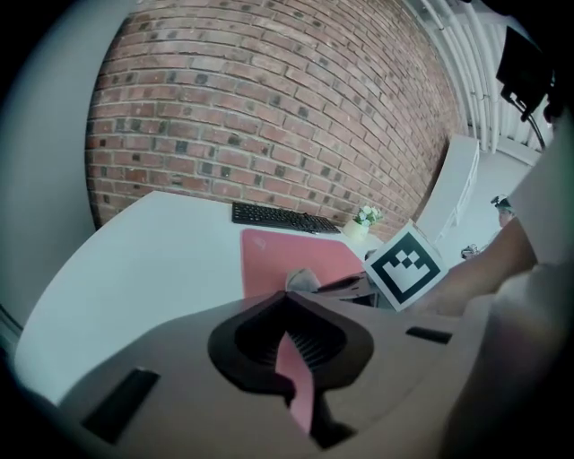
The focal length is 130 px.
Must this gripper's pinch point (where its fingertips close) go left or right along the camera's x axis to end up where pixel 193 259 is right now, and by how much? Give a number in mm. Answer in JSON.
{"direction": "left", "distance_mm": 178}

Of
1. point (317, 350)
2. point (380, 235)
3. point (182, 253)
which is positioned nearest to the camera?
point (317, 350)

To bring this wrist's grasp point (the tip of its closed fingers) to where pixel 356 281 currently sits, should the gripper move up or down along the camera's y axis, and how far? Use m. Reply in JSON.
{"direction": "down", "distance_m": 0.026}

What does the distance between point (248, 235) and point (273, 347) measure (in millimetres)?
291

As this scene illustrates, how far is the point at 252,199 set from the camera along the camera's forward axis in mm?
518

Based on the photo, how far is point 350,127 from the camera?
1.521 ft

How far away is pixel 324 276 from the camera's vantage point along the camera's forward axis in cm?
30.5

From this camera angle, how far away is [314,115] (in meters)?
0.41

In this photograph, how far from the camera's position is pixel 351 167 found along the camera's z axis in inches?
22.38

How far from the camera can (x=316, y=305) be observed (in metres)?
0.08

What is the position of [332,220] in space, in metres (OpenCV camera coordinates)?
(0.256, -0.038, 0.703)

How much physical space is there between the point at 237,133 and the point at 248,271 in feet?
1.40

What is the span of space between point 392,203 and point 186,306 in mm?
1147

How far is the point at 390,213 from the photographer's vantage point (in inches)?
33.60

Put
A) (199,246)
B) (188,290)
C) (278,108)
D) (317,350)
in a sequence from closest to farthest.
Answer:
1. (317,350)
2. (188,290)
3. (199,246)
4. (278,108)

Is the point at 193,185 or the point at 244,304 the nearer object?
the point at 244,304

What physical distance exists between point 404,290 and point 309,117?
0.56m

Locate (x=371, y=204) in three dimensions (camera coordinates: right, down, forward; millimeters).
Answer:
(533, -136, 740)

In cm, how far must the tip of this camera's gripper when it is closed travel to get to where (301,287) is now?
11.2

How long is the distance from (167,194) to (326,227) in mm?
627

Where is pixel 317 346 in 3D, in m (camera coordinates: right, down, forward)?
(0.020, 0.075, 0.067)

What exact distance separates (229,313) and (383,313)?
0.305 ft

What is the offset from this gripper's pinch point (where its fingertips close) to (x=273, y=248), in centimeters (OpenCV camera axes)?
(-3.5, 0.2, 22.7)

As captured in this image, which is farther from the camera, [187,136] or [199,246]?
[187,136]

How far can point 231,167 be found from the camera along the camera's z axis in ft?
1.42

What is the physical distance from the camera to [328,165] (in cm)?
53.4

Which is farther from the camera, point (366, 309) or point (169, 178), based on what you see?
point (169, 178)
